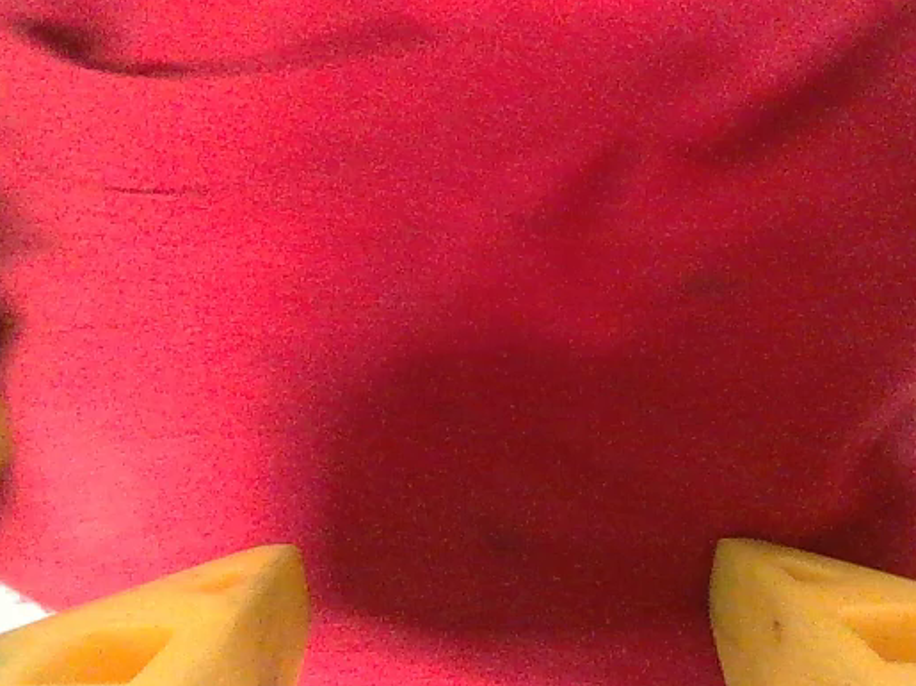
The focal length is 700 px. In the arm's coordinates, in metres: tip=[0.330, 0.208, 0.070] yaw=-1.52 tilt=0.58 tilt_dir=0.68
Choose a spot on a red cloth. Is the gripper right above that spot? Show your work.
Red cloth: pixel (514, 240)
Spot straight below the gripper: (553, 533)
Gap right in the image ≈ -0.006 m
Gap up in the image ≈ 0.047 m
Image right, in the arm's axes = (cos(yaw), sin(yaw)) = (cos(-1.52), sin(-1.52)) = (0.051, -0.999)
Image up, in the arm's axes = (-sin(yaw), cos(yaw)) = (0.999, 0.051)
Move = gap right * image right + gap up * image up = -0.006 * (0.051, -0.999) + 0.047 * (0.999, 0.051) = (0.047, 0.008) m
Goal = tip + move = (0.330, 0.208) + (0.047, 0.008) = (0.377, 0.216) m
Length of the move = sqrt(0.047^2 + 0.008^2) = 0.048 m
Lined up (within 0.02 m)? 0.048 >= 0.02, so no
